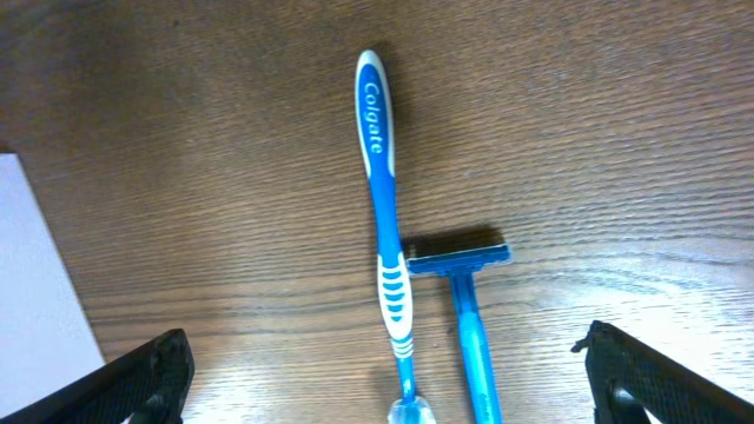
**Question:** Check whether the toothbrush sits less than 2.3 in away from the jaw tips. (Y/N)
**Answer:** N.

